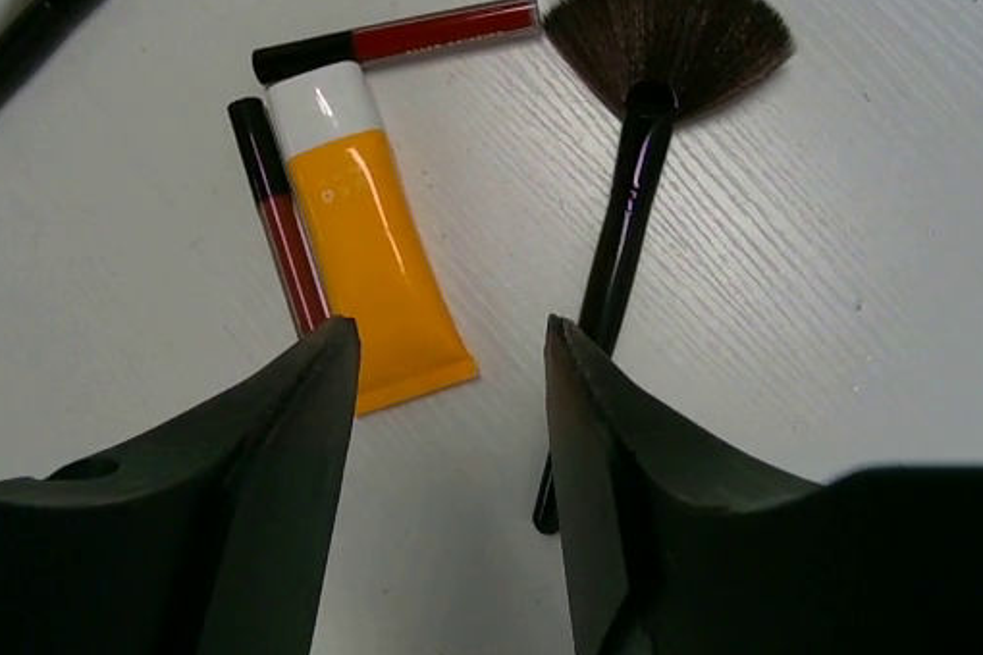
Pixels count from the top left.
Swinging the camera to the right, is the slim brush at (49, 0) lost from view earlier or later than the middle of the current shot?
Earlier.
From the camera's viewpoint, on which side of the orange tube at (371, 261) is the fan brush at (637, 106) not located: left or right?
Left.
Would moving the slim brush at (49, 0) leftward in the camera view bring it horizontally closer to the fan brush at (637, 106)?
No.
